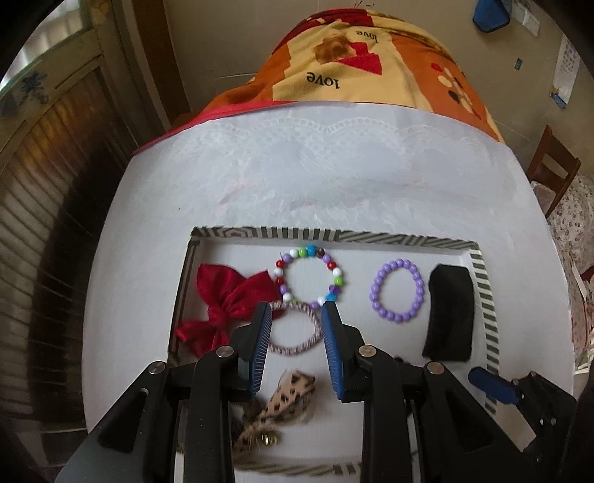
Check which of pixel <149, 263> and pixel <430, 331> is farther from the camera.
pixel <149, 263>

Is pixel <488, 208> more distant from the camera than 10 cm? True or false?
True.

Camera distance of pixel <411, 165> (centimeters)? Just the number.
26.9

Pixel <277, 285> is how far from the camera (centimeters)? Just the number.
22.1

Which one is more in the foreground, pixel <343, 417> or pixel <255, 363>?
pixel <255, 363>

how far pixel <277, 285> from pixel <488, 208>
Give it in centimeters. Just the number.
36.1

